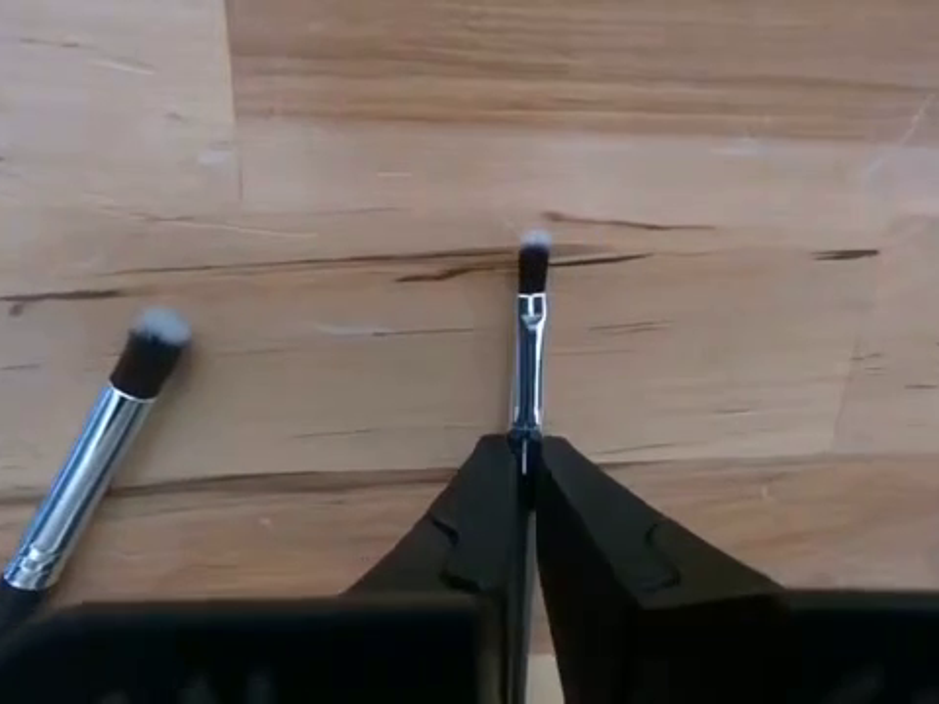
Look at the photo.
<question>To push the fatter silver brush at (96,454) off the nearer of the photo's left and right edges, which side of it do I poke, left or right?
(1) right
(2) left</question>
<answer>(1) right</answer>
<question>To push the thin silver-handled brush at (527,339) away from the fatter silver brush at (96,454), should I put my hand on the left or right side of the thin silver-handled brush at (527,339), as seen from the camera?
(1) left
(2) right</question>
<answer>(1) left</answer>
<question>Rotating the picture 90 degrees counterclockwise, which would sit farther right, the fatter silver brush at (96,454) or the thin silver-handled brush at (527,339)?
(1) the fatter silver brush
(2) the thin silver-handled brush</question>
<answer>(1) the fatter silver brush</answer>
